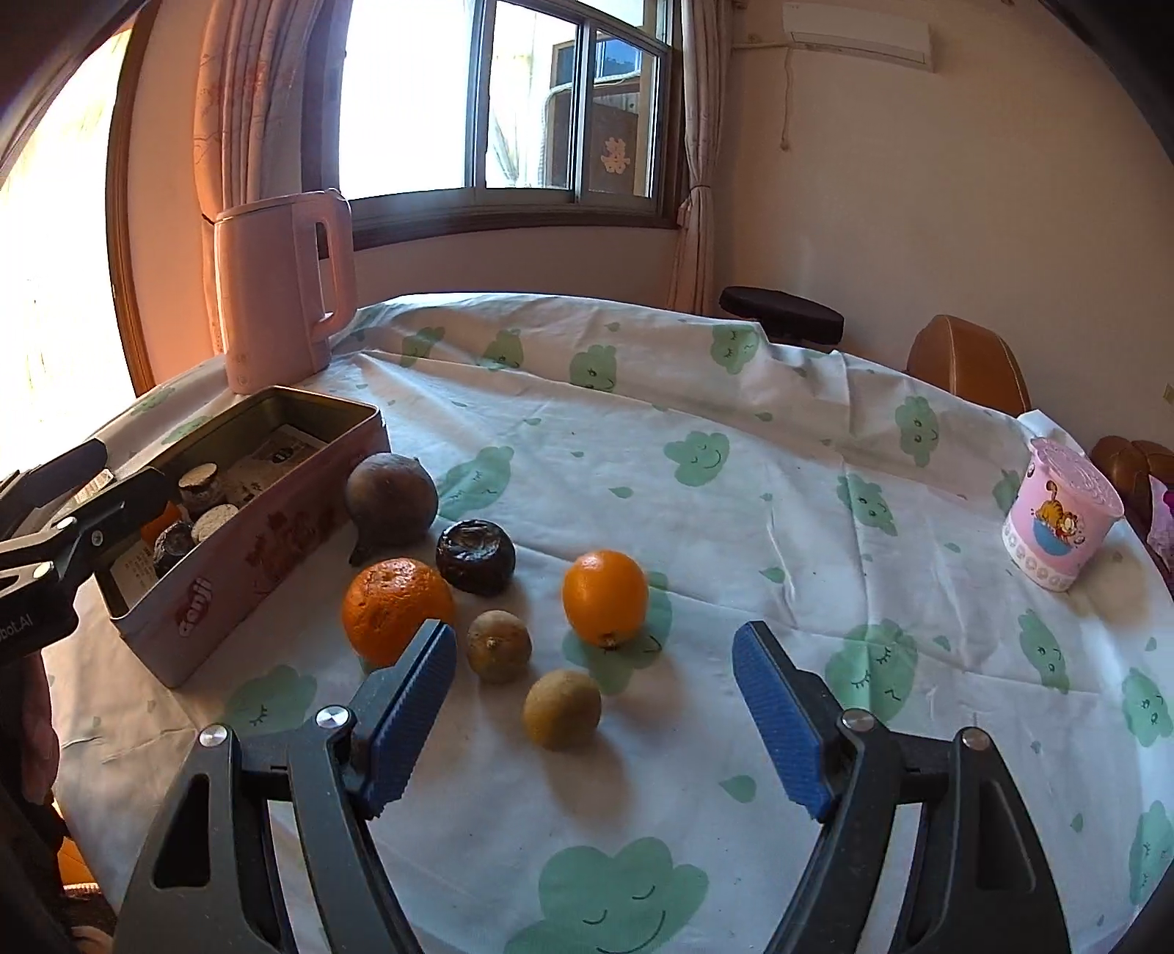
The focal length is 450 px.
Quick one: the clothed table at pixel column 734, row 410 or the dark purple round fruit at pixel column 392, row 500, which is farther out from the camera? The clothed table, it's more distant.
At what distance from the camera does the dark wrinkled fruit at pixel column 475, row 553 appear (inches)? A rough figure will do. About 8 in from the camera.
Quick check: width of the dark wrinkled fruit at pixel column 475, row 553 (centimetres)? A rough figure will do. Somewhere near 4 cm.
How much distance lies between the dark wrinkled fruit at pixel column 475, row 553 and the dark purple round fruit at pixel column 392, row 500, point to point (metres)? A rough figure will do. Straight line: 0.05 m.
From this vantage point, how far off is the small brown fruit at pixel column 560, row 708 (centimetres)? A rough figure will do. 14 cm.
